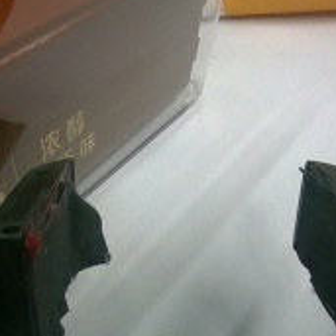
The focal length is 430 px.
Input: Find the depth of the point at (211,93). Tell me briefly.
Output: Roughly 7.0 inches.
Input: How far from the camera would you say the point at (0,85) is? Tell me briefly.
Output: Estimated at 3.3 inches.
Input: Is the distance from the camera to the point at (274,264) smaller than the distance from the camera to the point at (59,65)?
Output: No.
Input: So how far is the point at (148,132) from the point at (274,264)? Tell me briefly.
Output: Best guess: 2.5 inches.
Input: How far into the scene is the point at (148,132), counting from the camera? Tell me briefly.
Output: The depth is 6.1 inches.
